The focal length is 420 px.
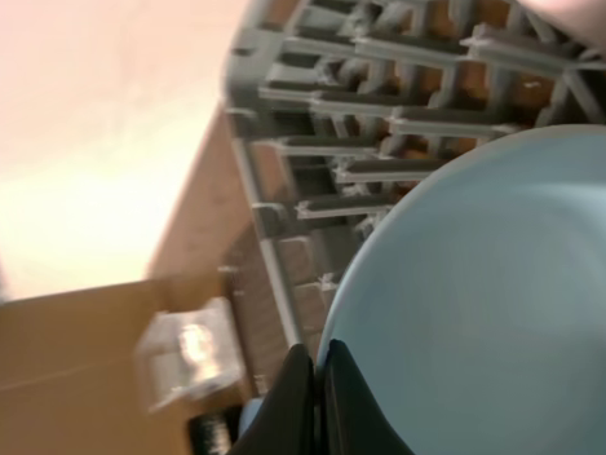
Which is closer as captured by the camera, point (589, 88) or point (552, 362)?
point (552, 362)

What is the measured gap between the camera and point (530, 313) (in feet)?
0.446

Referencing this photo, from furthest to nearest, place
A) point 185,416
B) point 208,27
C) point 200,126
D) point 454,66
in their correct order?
point 185,416 → point 200,126 → point 208,27 → point 454,66

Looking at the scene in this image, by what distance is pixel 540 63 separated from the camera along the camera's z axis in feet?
0.648

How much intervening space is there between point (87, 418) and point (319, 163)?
1.074 metres

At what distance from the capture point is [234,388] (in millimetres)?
710

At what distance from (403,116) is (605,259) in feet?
0.379

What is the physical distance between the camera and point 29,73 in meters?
0.500

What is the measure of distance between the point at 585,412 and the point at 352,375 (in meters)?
0.104

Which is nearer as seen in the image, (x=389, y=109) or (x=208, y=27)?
(x=389, y=109)

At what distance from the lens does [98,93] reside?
1.839 ft

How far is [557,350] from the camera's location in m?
0.136

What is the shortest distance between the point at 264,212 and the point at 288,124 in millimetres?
100

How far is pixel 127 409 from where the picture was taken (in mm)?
1153

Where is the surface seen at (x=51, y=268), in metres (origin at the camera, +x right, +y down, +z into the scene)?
(-0.610, 0.098, 1.022)

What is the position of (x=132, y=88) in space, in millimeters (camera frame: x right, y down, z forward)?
(-231, -189, 570)

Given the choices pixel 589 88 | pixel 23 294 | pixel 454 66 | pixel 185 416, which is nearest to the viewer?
pixel 589 88

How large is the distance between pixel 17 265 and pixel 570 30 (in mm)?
1113

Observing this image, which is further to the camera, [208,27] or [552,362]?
[208,27]

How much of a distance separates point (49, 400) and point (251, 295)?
2.680ft

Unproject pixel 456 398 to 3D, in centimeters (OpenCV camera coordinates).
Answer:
(5.1, 5.7, 13.7)

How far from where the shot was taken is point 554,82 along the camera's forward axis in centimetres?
22.6

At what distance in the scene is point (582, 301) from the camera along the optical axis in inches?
5.23
